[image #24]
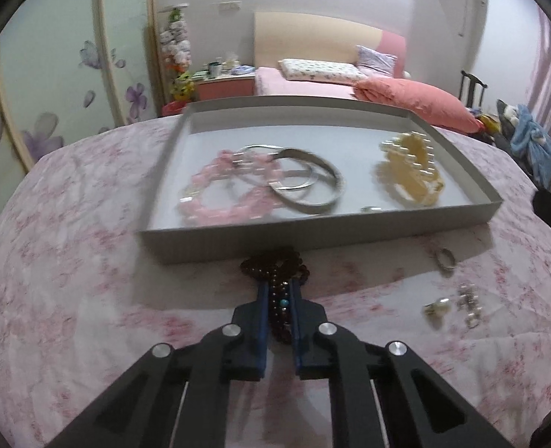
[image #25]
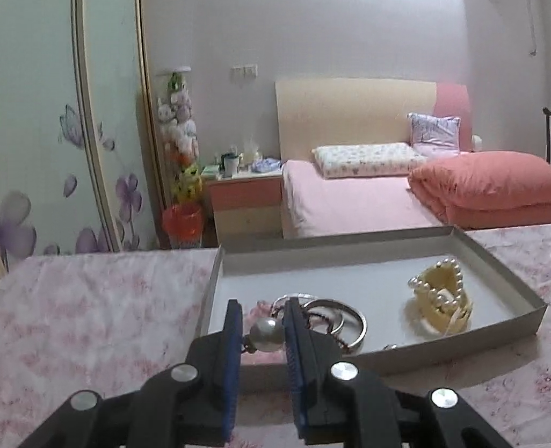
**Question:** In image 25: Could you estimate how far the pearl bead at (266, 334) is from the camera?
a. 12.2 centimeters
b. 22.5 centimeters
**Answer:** a

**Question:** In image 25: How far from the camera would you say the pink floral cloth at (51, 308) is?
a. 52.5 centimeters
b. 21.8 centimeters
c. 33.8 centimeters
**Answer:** c

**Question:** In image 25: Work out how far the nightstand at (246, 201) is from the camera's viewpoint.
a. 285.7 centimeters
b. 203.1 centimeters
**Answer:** b

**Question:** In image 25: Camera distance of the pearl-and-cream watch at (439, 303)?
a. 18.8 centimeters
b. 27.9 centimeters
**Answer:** b

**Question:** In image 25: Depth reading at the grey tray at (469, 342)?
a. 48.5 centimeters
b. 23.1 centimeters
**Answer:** b

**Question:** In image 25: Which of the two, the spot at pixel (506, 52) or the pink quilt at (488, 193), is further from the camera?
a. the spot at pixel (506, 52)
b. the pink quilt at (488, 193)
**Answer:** a

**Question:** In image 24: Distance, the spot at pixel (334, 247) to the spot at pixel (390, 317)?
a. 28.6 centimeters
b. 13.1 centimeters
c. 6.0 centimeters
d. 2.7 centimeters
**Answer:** c

